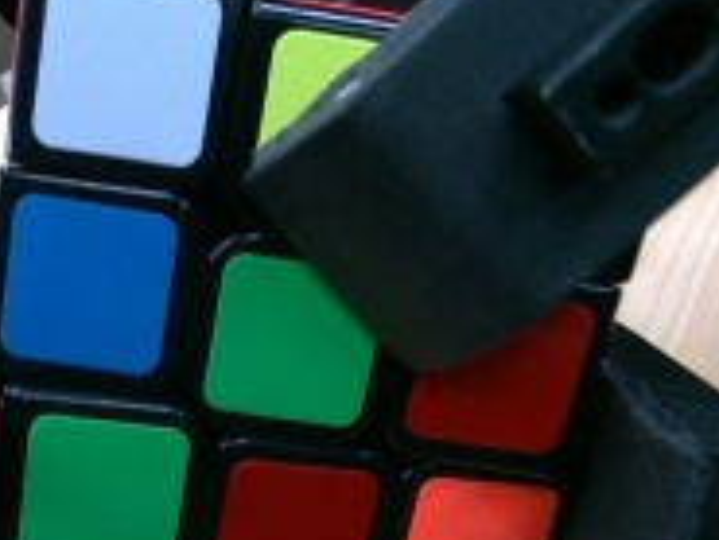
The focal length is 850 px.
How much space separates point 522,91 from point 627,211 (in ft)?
0.04

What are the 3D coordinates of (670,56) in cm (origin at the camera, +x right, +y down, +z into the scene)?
(2.2, -1.5, 6.8)

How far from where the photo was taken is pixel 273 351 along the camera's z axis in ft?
0.28

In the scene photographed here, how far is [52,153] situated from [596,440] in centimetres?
6.3

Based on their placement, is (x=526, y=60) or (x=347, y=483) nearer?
(x=526, y=60)

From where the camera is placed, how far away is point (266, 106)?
0.08m

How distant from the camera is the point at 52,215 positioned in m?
0.08

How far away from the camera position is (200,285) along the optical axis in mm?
83

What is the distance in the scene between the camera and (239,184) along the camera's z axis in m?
0.08

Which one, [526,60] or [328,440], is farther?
[328,440]

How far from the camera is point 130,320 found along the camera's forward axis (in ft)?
0.27

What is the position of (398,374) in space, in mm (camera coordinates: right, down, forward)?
(4, 11, 87)

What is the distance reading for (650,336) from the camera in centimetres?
27.8

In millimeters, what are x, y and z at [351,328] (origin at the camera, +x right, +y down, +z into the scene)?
(-1, 6, 86)

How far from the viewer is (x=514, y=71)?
6.6cm

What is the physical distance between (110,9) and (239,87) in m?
0.01

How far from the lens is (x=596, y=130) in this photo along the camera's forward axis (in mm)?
66

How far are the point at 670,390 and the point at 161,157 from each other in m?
0.06

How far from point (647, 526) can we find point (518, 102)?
4.4 centimetres

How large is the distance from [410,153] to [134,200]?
2.9 centimetres
